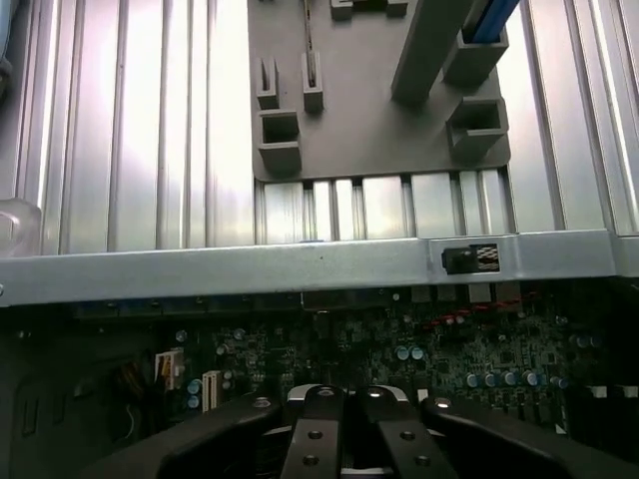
Input: How much further from the lens than pixel [555, 384] is pixel [119, 111]? Report lengths in inches. Just the number.
Output: 2.6
Input: pixel [164, 170] vs pixel [371, 261], which is further away
Output: pixel [164, 170]
Input: Depth check: is pixel [405, 218] in front of pixel [541, 451] from the camera's point of view?
Output: No.
